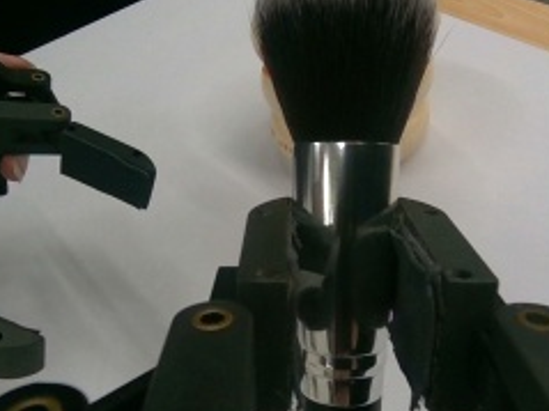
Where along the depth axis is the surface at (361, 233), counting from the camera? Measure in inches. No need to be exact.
3 in
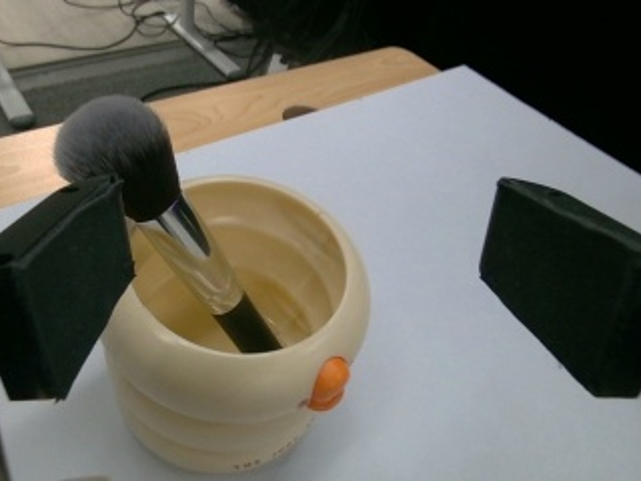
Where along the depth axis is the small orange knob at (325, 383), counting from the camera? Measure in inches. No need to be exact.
5 in
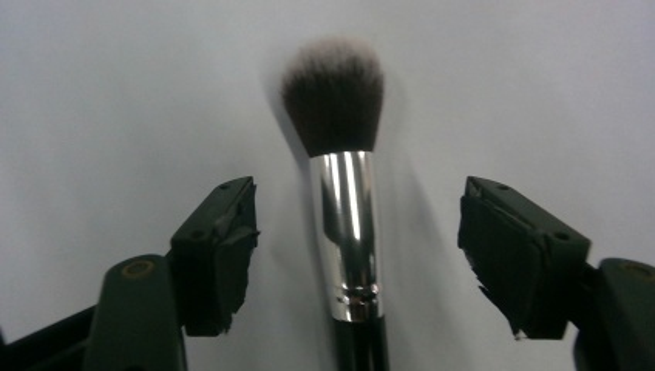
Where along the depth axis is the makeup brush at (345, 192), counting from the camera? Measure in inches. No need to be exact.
4 in
